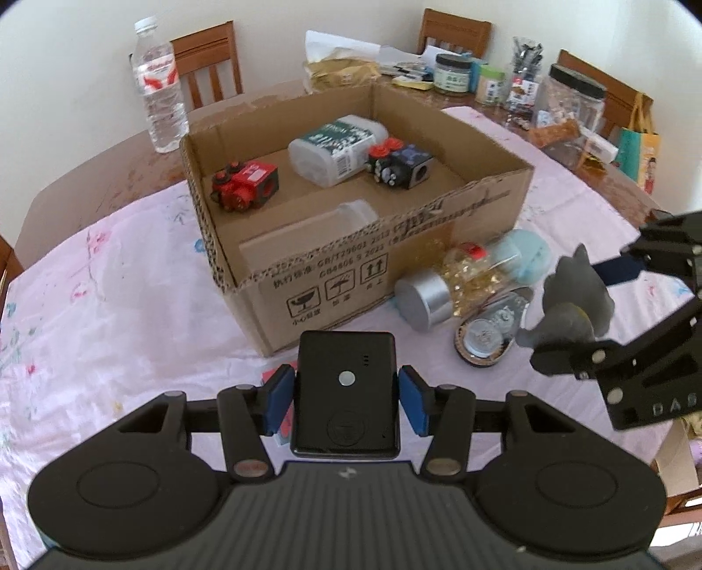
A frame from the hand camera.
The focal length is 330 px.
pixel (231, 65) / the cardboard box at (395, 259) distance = 117 centimetres
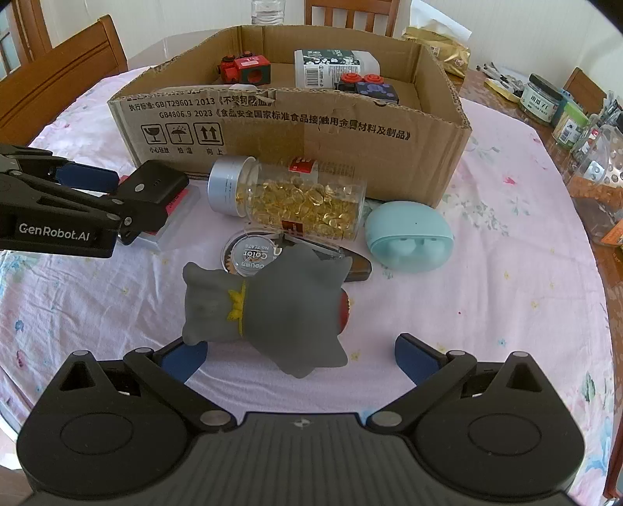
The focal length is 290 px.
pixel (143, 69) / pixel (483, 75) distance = 67 centimetres
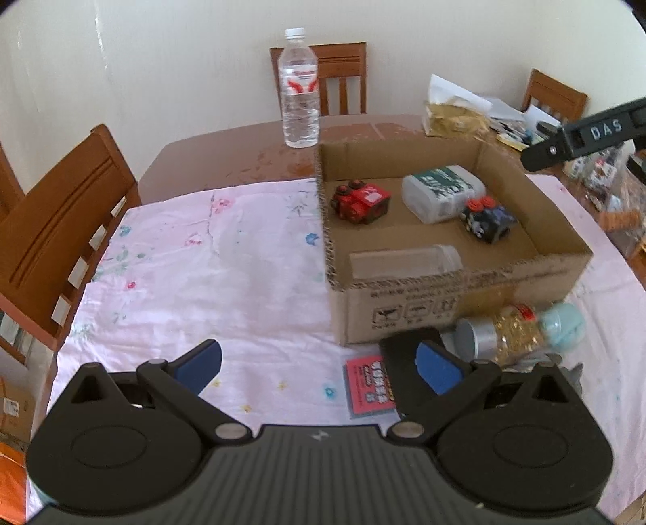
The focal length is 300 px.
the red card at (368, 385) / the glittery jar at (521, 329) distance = 13 centimetres
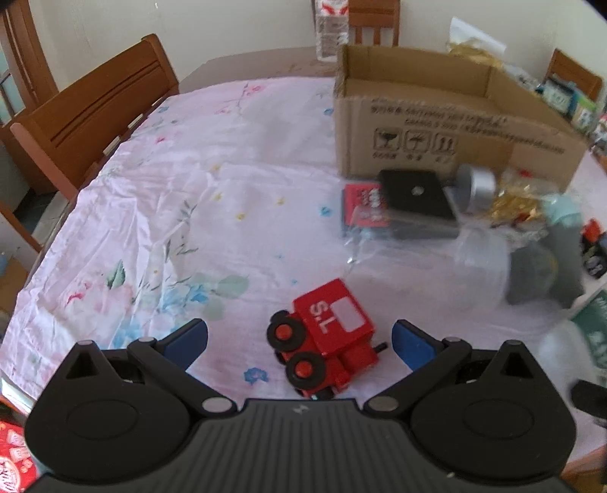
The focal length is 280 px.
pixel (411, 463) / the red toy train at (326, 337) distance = 9 centimetres
